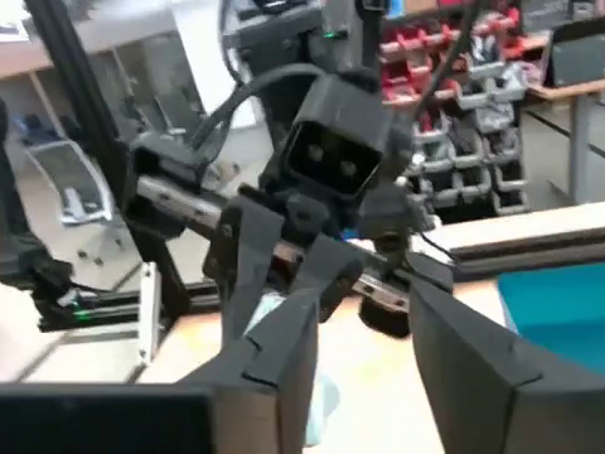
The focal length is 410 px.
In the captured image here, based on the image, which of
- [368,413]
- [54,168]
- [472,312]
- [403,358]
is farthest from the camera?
[54,168]

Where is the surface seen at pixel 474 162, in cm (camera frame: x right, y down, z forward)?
(88.3, -33.2, 202.7)

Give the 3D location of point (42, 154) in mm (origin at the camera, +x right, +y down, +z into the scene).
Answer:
(-1980, -551, 3165)

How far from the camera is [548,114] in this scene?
372.8 cm

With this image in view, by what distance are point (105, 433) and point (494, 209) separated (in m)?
2.37

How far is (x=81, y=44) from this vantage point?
53.0cm

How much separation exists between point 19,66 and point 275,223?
491.4 centimetres

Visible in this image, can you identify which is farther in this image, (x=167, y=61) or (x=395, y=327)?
(x=167, y=61)

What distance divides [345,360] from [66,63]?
1.678ft

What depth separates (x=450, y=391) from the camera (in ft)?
0.25

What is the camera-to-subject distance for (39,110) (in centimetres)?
393.0

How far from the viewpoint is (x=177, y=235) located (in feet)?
0.77

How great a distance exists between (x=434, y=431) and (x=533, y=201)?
7.938 feet

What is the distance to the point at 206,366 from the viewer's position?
63 mm

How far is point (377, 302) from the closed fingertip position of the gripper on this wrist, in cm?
13.6

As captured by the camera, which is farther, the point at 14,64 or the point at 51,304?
the point at 14,64

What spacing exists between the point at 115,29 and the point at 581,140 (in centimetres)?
429.3

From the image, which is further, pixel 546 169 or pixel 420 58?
pixel 546 169

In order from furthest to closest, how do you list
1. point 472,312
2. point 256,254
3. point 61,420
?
point 256,254, point 472,312, point 61,420

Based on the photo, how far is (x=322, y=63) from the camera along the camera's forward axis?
243 mm

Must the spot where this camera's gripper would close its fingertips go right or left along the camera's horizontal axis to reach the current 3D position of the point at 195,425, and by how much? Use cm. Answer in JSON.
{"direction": "left", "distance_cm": 2.5}

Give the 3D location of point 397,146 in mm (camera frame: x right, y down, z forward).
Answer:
(48, -40, 201)

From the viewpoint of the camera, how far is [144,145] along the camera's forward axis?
0.21 meters

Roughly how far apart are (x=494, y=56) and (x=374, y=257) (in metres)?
2.00

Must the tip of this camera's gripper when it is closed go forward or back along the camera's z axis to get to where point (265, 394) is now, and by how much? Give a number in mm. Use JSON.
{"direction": "back", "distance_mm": 56}

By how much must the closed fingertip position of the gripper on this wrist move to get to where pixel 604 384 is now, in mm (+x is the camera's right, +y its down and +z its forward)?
(27, 3, -54)

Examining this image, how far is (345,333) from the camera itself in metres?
0.54
